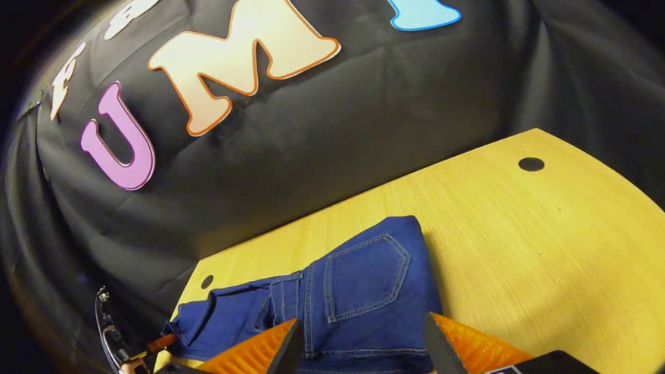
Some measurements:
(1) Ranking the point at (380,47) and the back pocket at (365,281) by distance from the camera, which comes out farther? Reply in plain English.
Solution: Probably the point at (380,47).
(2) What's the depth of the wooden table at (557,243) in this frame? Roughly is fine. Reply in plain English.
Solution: Approximately 22 cm.
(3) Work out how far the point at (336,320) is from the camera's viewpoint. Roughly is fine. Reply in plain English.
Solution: 26 cm, roughly.
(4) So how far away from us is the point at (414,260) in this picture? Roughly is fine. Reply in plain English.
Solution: Estimated at 28 cm.
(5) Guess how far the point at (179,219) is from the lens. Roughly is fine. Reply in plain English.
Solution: It's about 58 cm away.
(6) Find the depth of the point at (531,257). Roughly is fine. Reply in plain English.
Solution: Around 23 cm.
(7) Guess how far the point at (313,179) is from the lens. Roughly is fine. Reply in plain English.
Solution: Depth: 55 cm.
